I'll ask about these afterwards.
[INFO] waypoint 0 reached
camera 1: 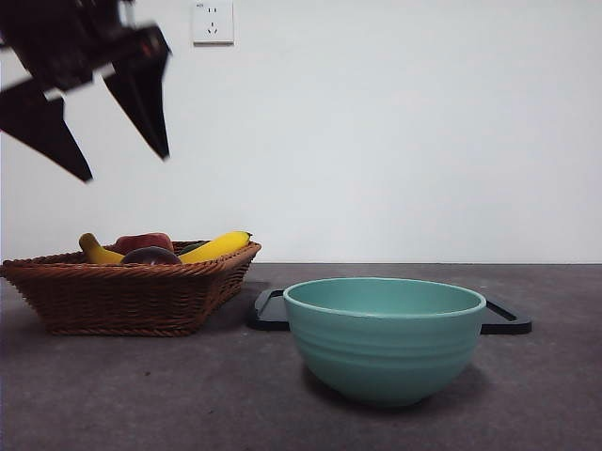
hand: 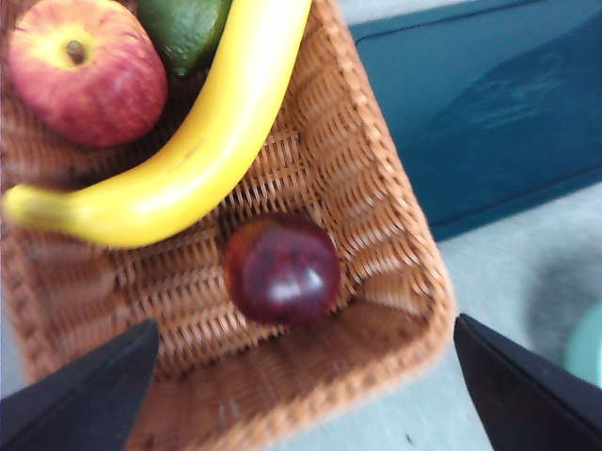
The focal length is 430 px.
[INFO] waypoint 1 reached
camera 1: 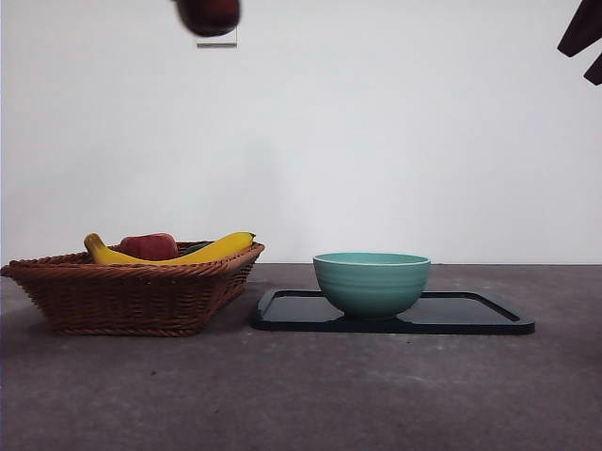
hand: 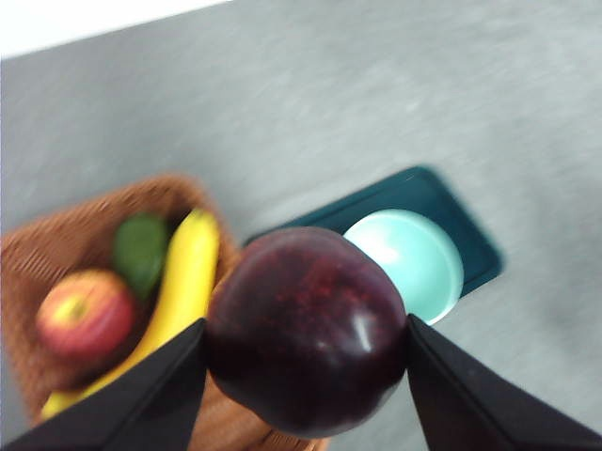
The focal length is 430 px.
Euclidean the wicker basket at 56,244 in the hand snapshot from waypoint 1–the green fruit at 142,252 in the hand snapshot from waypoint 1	81 mm
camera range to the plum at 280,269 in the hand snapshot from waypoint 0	201 mm
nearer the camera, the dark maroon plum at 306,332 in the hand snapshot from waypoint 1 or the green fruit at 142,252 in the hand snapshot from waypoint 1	the dark maroon plum
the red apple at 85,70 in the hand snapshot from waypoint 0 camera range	197 mm
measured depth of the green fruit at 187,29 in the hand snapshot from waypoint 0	231 mm
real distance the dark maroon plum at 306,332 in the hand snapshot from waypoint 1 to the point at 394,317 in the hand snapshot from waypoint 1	24 mm
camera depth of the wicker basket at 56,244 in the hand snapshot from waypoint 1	391 mm
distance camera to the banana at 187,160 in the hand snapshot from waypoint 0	221 mm
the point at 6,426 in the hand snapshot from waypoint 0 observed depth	72 mm
